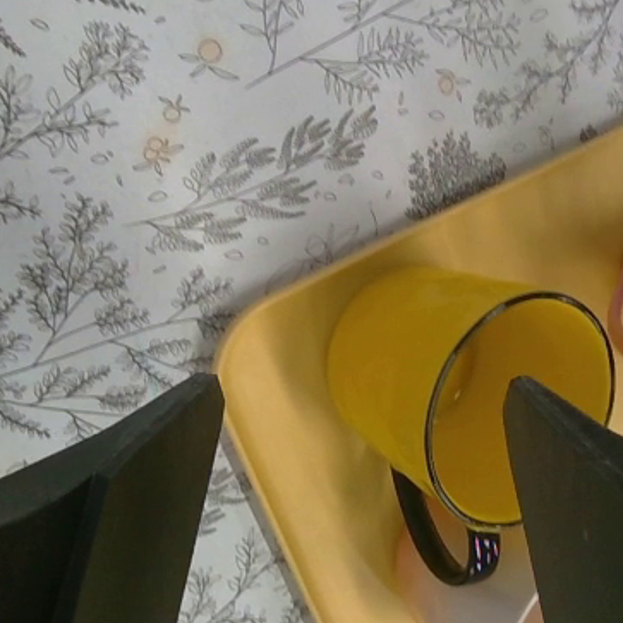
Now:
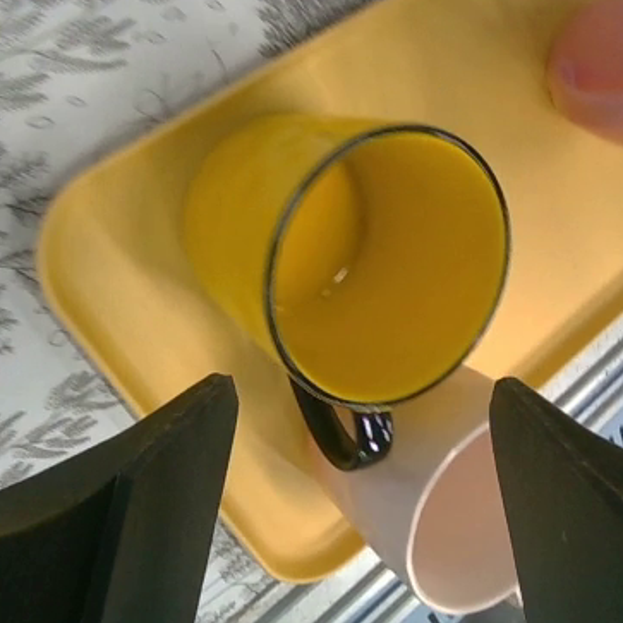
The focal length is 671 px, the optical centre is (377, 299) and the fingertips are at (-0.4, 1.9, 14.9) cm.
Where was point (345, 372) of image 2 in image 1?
[467, 489]
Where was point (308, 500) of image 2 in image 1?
[388, 616]
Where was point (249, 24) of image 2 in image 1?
[401, 192]
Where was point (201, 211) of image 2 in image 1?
[347, 341]
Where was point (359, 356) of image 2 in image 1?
[471, 480]
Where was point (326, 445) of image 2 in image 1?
[431, 560]
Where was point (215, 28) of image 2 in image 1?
[375, 192]
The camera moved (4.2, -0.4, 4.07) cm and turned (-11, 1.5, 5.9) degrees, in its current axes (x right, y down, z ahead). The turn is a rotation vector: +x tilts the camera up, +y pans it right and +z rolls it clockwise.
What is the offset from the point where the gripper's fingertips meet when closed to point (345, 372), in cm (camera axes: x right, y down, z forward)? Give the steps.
Match in image 1: (467, 489)
Lens distortion: small
Without the rotation = (467, 489) rotated by (11, -1.5, -5.9) degrees = (458, 346)
Shift in x = 458 - 345 = 113 px
Pixels from centre = 458 - 377 = 81 px
Depth = (focal length * move right - pixels from centre * move ahead) / shift = (671 * 4.2 - 81 * 4.07) / 113 = (2818.2 - 329.67) / 113 = 2488.53 / 113 = 22.0 cm
Right of the camera = (x - centre x) * depth / focal length = (345 - 377) * 22.0 / 671 = -1.0 cm
Down from the camera = (y - centre y) * depth / focal length = (372 - 299) * 22.0 / 671 = 2.4 cm
Offset = (right, down, depth) - fingertips = (-1.0, 2.4, 22.0) - (-0.4, 1.9, 14.9) = (-0.6, 0.5, 7.1) cm
Would closing now pinch that exact spot? no
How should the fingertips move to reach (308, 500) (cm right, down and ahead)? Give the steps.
Match in image 1: (388, 616)
Lens distortion: small
Without the rotation = (388, 616) rotated by (11, -1.5, -5.9) degrees = (394, 468)
Shift in x = 394 - 308 = 86 px
Pixels from centre = 394 - 377 = 17 px
Depth = (focal length * move right - pixels from centre * move ahead) / shift = (671 * 4.2 - 17 * 4.07) / 86 = (2818.2 - 69.19) / 86 = 2749.01 / 86 = 32.0 cm
Right of the camera = (x - centre x) * depth / focal length = (308 - 377) * 32.0 / 671 = -3.3 cm
Down from the camera = (y - centre y) * depth / focal length = (500 - 299) * 32.0 / 671 = 9.6 cm
Offset = (right, down, depth) - fingertips = (-3.3, 9.6, 32.0) - (-0.4, 1.9, 14.9) = (-2.9, 7.7, 17.1) cm
Would closing now pinch that exact spot? no
